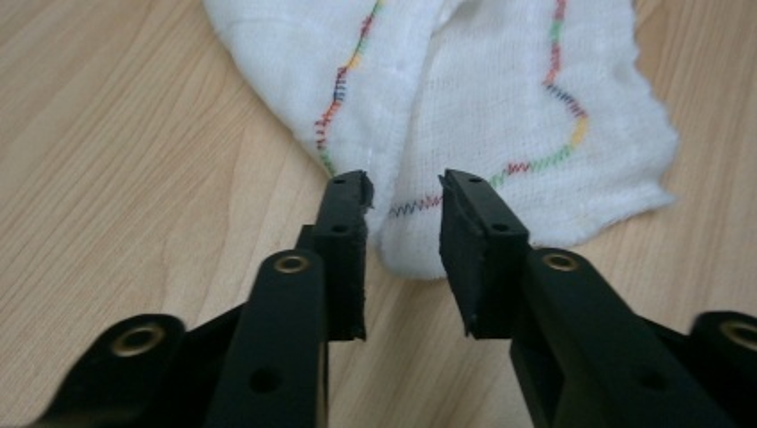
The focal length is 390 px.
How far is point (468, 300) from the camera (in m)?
0.086
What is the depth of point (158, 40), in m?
0.190
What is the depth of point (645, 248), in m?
0.129
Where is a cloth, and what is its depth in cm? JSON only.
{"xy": [493, 88], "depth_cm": 14.5}
